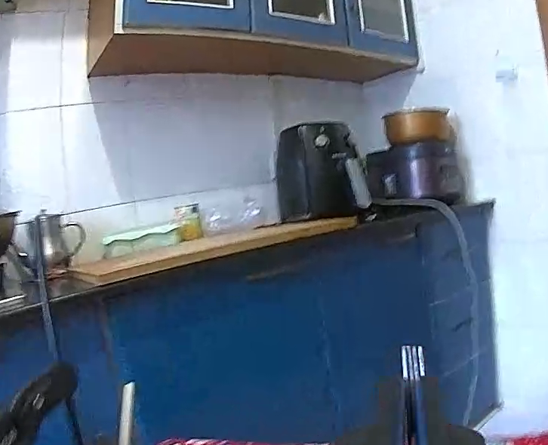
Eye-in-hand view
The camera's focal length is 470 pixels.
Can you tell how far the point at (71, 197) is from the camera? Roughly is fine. 47 inches.
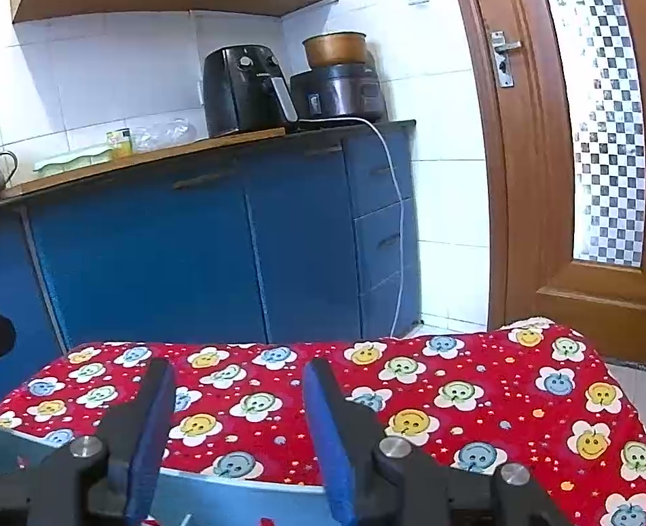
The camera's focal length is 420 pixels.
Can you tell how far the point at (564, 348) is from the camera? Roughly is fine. 13 inches.
